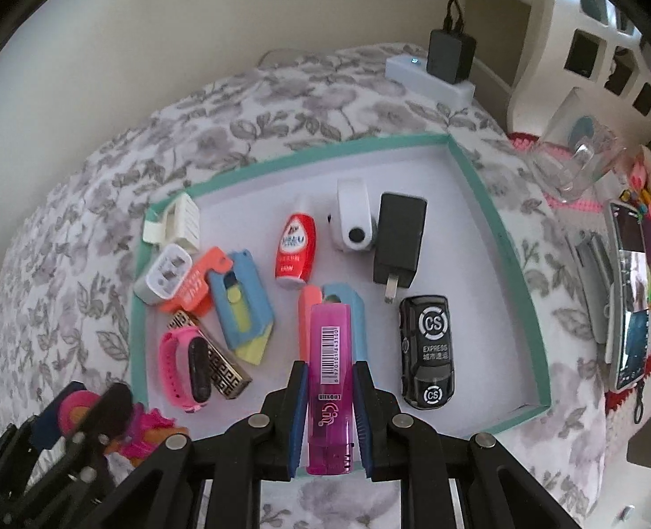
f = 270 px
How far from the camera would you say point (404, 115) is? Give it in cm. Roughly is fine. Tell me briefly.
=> From the lens, point (404, 115) is about 27cm away.
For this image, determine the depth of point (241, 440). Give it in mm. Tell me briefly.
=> Point (241, 440) has a depth from the camera of 62mm.
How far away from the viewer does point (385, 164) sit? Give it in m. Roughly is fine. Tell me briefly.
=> Along the camera's viewing axis, point (385, 164) is 0.24m out.
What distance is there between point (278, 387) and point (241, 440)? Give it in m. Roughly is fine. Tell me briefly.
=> A string stretched from point (278, 387) to point (241, 440) would measure 0.12m.
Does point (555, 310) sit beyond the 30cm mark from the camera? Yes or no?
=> no
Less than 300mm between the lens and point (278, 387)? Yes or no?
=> yes
